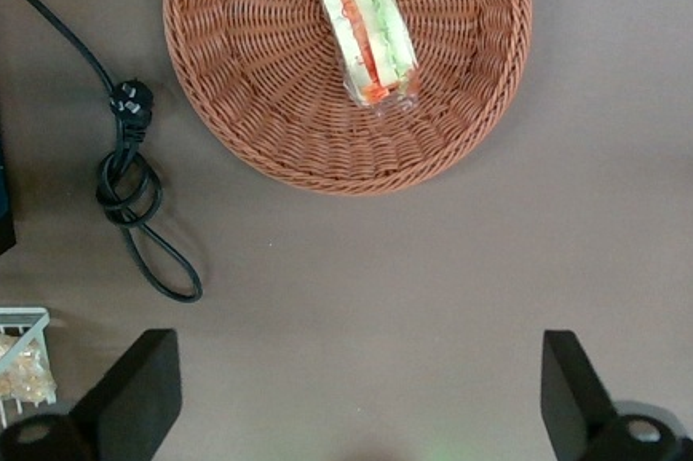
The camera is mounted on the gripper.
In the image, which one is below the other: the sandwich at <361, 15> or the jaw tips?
The jaw tips appear below the sandwich at <361, 15> in the image.
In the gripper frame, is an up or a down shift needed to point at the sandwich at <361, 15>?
It's up.
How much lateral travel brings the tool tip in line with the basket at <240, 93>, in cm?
13.5cm to the left, approximately.
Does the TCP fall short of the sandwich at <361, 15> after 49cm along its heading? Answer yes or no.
no
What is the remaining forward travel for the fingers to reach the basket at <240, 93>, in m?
It's 0.389m.
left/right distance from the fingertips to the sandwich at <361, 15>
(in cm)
2.2cm to the left, more or less.
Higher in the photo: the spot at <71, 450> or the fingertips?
In the photo, the fingertips appear higher than the spot at <71, 450>.
